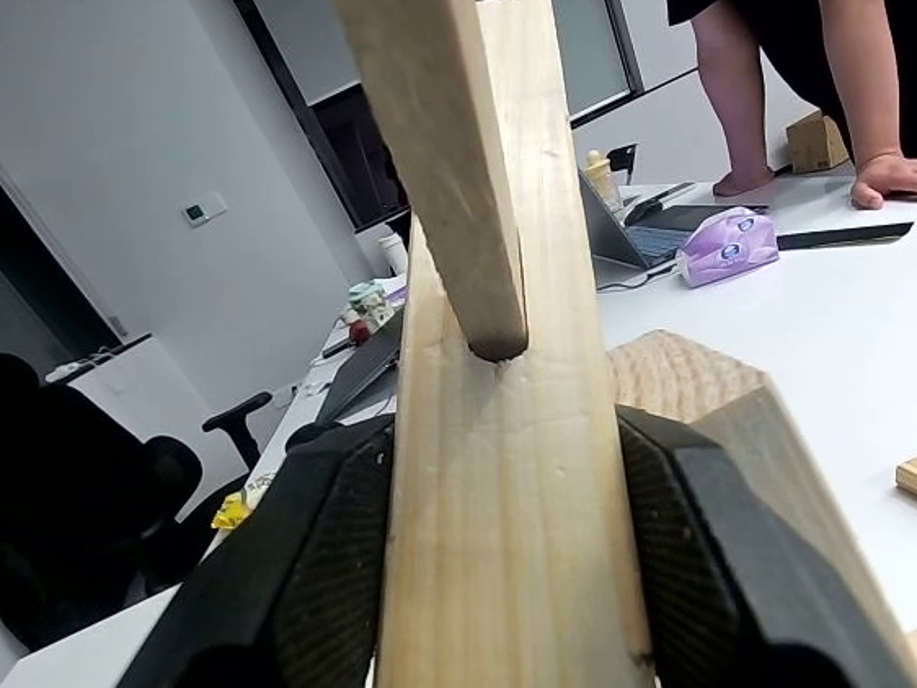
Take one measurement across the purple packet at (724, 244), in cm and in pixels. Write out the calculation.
Physical size ≈ 9.4 cm
Edge pixels: (714, 214), (735, 276)
Size in the image = √((735 − 714)² + (276 − 214)²) = 65 px
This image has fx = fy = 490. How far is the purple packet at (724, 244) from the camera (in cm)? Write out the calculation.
Distance = focal length × physical size / size in the image = 490 × 9.4 / 65 = 70.9 cm
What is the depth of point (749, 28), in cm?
88.0
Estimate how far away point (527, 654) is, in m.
0.071
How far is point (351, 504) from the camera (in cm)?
7.3
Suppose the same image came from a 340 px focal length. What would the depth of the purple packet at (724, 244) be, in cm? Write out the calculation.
Distance = focal length × physical size / size in the image = 340 × 9.4 / 65 = 49.2 cm
